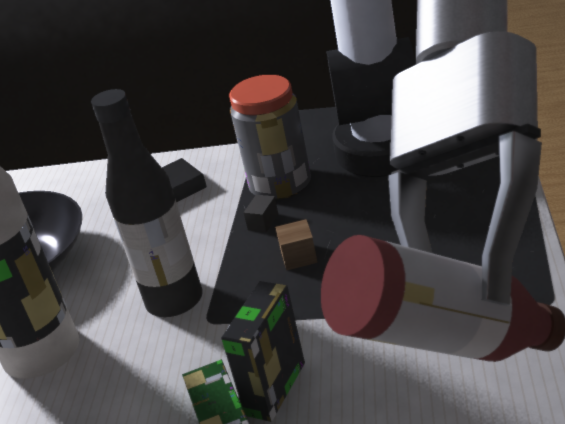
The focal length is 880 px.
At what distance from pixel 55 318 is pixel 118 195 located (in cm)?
13.3

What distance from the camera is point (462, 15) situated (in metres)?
0.547

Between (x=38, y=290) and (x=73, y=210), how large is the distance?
215 mm

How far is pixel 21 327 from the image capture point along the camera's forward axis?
0.805 metres

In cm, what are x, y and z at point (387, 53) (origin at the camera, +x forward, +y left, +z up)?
(95.8, -11.6, 17.5)

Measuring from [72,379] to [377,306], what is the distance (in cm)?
45.7

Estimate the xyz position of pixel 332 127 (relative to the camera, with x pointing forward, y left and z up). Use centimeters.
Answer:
(112.2, -6.4, 10.9)

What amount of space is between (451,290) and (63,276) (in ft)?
1.913

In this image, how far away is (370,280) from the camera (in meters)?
0.466

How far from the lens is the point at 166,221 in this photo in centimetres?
82.0

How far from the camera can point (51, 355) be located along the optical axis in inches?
32.81

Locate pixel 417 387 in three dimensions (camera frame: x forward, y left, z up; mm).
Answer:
(740, -115, -149)

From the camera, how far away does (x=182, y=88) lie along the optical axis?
1.479 m

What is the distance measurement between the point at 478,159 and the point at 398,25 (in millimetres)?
869

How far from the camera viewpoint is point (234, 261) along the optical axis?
929 mm

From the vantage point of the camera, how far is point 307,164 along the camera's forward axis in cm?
100.9

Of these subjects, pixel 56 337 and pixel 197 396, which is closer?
pixel 197 396

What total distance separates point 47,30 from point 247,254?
2.274ft

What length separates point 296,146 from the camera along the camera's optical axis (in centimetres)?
97.7
